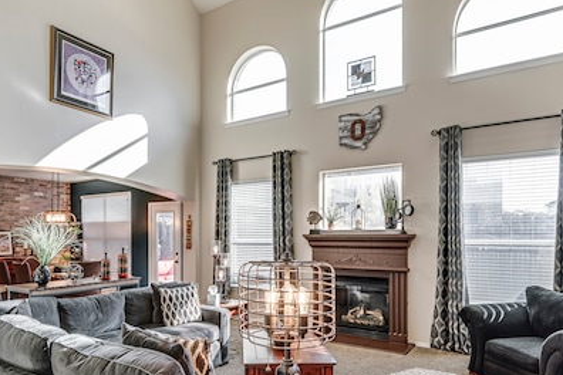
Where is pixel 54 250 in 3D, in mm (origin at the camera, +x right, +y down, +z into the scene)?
(-2827, 796, 4743)

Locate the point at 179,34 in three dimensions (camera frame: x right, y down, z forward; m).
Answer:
(-1.68, -2.46, 6.75)

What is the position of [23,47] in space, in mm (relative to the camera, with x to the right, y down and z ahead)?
(-2933, -1565, 4552)

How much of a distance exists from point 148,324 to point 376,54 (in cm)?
437

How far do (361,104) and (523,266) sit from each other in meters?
2.69

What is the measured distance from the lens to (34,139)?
4.57m

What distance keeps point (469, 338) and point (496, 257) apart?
3.14ft

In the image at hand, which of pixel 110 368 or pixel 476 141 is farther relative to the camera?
pixel 476 141

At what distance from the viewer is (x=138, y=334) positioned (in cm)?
182

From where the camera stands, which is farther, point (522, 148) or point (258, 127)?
point (258, 127)

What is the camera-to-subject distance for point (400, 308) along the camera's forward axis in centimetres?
473

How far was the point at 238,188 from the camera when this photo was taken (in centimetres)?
646

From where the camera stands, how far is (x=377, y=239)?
4898 millimetres

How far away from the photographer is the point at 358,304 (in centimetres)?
510

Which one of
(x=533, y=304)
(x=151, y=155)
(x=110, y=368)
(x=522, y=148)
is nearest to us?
(x=110, y=368)

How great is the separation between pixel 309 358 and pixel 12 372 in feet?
5.78

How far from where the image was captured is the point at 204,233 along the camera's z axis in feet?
22.2

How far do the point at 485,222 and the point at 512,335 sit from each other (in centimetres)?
133

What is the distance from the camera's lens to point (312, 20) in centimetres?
599

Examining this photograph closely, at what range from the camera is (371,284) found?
16.5ft

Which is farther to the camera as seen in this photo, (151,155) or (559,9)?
(151,155)

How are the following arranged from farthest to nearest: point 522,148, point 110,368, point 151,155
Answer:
point 151,155 → point 522,148 → point 110,368

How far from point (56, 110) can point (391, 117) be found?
413 centimetres
